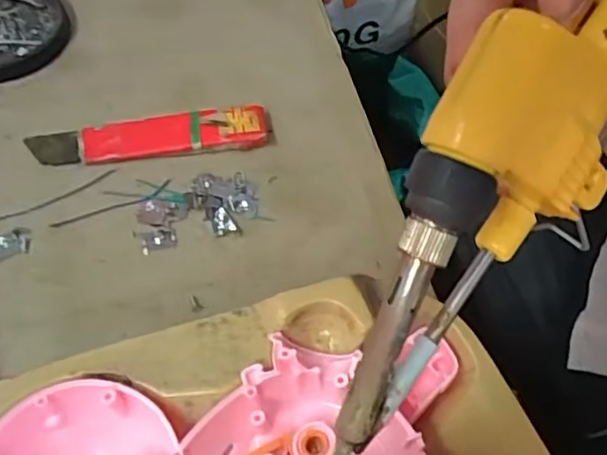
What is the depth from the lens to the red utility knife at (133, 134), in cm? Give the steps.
Edges: (29, 150), (271, 124)
True span parallel to the image plane ~ 11.4 cm
Span in the image = sqrt((271 - 29)**2 + (150 - 124)**2) = 243 px
Focal length ~ 620 px
Depth = focal length * true span / span in the image = 620 * 11.4 / 243 = 29.1 cm
